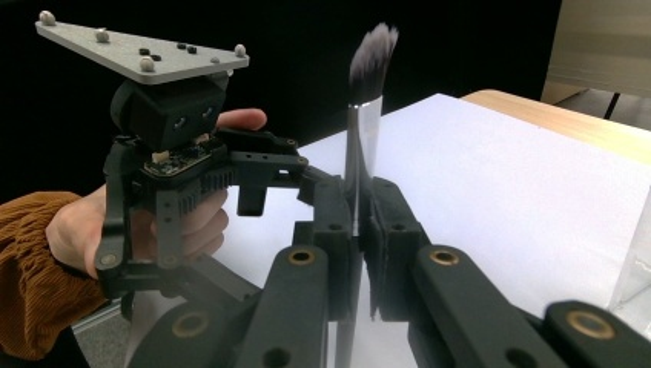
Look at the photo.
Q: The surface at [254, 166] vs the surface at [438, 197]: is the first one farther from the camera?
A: Nope.
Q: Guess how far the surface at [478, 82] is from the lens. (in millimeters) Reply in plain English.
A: The distance between the lens and the surface at [478, 82] is 1030 millimeters.
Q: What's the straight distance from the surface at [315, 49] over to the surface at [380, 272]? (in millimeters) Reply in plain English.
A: The direct distance between the surface at [315, 49] and the surface at [380, 272] works out to 766 millimeters.
